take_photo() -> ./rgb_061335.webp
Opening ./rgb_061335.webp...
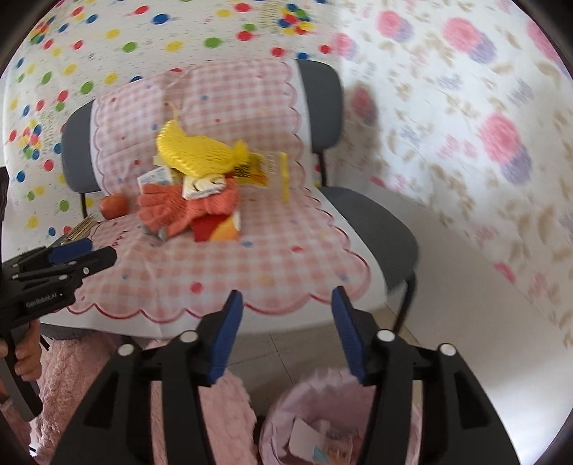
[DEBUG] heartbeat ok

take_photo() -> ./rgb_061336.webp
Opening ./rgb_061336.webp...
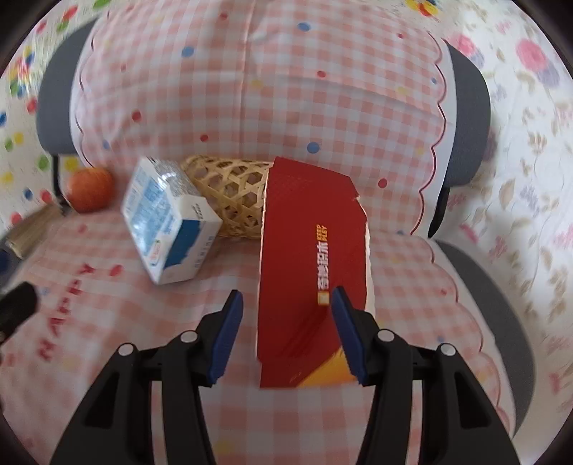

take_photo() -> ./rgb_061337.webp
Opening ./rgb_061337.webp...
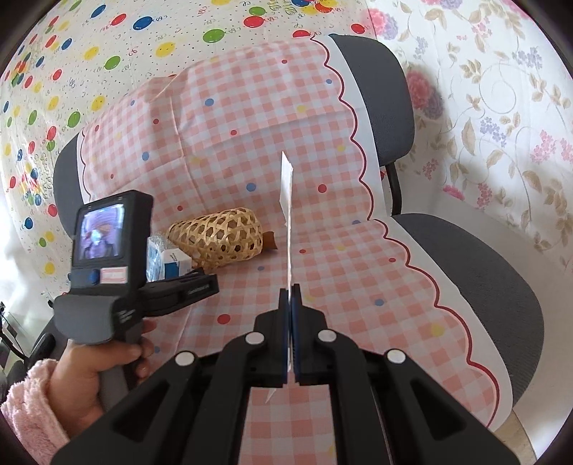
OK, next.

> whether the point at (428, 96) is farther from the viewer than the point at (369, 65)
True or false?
True.
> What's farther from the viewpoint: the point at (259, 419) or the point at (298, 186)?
The point at (298, 186).
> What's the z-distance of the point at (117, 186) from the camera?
Roughly 31.5 centimeters.
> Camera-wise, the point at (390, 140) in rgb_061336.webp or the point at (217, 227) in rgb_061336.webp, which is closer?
The point at (217, 227) in rgb_061336.webp.
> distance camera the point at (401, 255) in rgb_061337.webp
Roughly 25.8 centimeters.
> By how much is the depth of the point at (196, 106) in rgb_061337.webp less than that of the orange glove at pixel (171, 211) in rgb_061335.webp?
5.5 centimeters.
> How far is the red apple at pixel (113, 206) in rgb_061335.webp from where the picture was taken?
Roughly 43.2 centimeters.
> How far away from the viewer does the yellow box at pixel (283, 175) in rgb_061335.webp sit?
Roughly 43.6 centimeters.
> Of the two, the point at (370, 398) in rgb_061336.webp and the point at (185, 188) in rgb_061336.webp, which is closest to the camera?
The point at (370, 398) in rgb_061336.webp.
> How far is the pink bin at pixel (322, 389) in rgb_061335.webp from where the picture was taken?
Roughly 32.7 centimeters.
